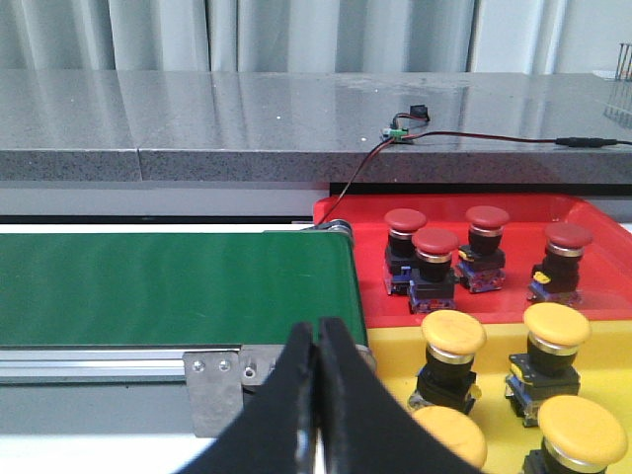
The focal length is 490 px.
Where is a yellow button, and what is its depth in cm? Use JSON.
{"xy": [452, 331], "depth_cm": 28.9}
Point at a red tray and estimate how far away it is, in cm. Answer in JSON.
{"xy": [604, 286], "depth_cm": 47.0}
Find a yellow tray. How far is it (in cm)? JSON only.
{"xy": [602, 364], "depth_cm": 36.6}
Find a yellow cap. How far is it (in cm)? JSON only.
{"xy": [452, 429], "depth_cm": 22.7}
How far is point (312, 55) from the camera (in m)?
1.161
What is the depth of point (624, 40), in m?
1.101
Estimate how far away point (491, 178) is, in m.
0.566
